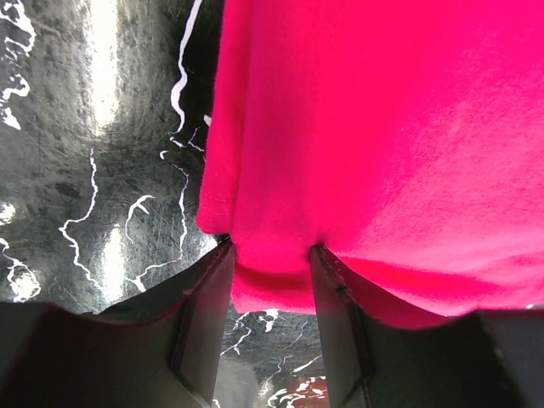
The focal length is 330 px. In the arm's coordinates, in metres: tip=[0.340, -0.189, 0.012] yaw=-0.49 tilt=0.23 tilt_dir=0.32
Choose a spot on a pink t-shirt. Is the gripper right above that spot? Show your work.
Pink t-shirt: at (376, 132)
Spot straight below the gripper: (269, 250)
Error right in the picture ≈ 0.034 m
Error up in the picture ≈ 0.060 m
Picture right, in the arm's axes = (cos(yaw), sin(yaw)) = (cos(-0.49), sin(-0.49)) = (0.882, -0.471)
Picture up, in the arm's axes = (-sin(yaw), cos(yaw)) = (0.471, 0.882)
Move = error right * picture right + error up * picture up = 0.034 * (0.882, -0.471) + 0.060 * (0.471, 0.882) = (0.058, 0.037) m
New position = tip + move = (0.340, -0.189) + (0.058, 0.037) = (0.398, -0.152) m
Distance to move = sqrt(0.058^2 + 0.037^2) = 0.069 m
Lined up (within 0.02 m)? 0.069 >= 0.02, so no
